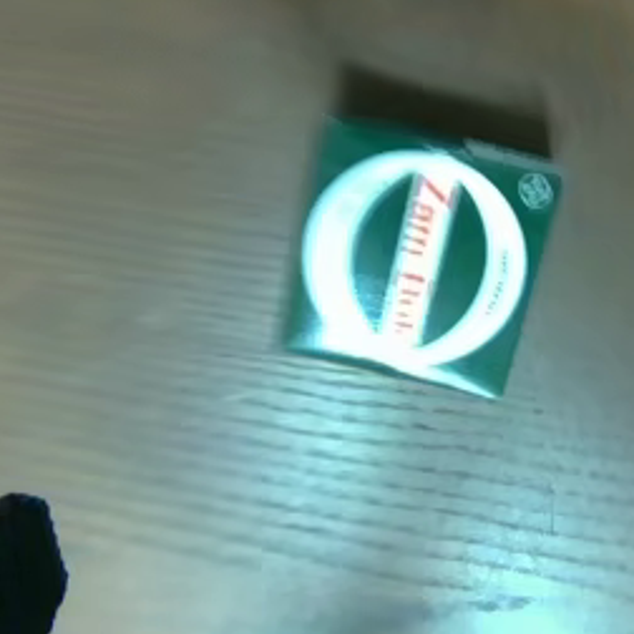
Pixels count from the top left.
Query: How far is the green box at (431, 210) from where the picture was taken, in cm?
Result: ~20.5 cm
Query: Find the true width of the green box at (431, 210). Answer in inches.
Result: ~2.4 in
